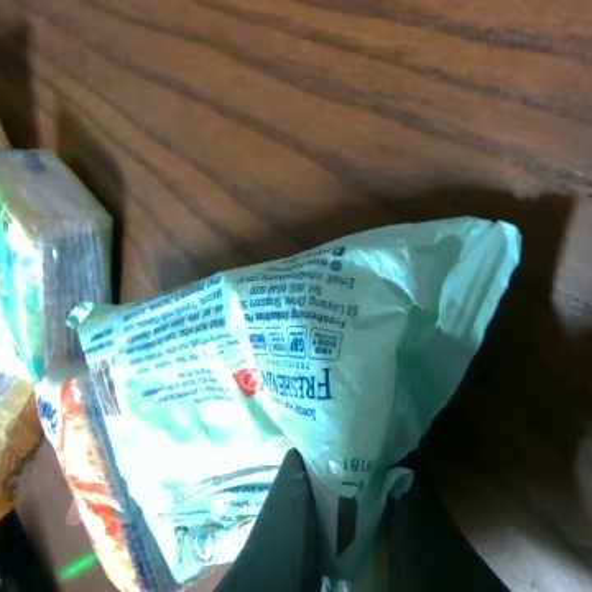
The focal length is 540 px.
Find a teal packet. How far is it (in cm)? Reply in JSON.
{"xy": [43, 219], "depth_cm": 15.0}
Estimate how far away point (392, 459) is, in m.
0.08
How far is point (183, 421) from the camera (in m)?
0.11
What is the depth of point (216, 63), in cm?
11.4
